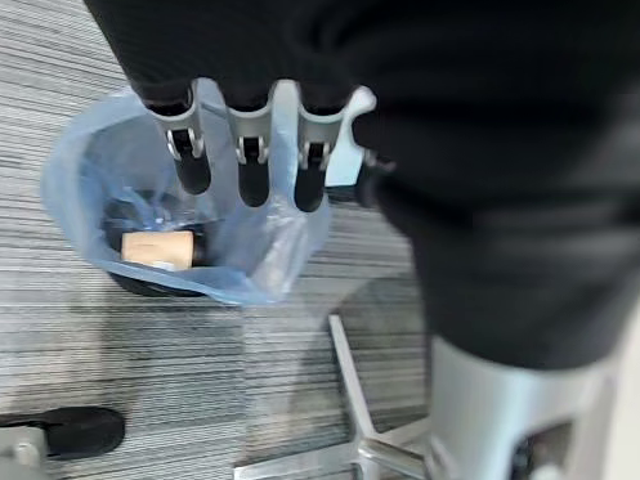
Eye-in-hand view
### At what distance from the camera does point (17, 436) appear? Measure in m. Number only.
0.400

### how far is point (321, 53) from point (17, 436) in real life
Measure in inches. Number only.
19.9

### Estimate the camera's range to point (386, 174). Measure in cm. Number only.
7.0

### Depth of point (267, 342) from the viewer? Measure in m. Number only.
0.652

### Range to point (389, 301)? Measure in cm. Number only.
78.2

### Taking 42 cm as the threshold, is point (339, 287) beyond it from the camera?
yep

